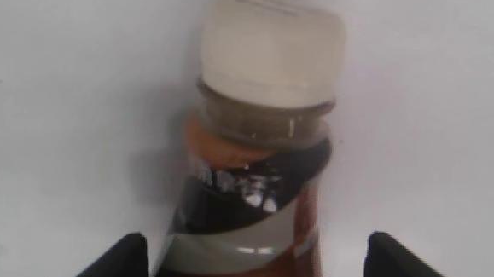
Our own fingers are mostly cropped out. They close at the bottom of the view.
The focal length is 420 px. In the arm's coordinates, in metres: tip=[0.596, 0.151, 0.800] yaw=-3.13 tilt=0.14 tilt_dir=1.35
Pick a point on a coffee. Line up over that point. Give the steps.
Coffee: at (249, 217)
Going straight down, the gripper lands at: (258, 263)
Gap right in the picture ≈ -0.002 m
Gap up in the picture ≈ 0.025 m
Picture right, in the arm's axes = (cos(yaw), sin(yaw)) = (cos(-3.13), sin(-3.13)) = (-1.000, -0.012)
Picture up, in the arm's axes = (-sin(yaw), cos(yaw)) = (0.012, -1.000)
Move = gap right × picture right + gap up × picture up = -0.002 × (-1.000, -0.012) + 0.025 × (0.012, -1.000) = (0.002, -0.025) m
New position = tip + move = (0.596, 0.151) + (0.002, -0.025) = (0.598, 0.126) m
Distance to move = √(0.002² + (-0.025)²) = 0.025 m
Lined up before the move (within 0.02 m)? 0.025 ≥ 0.02, so no
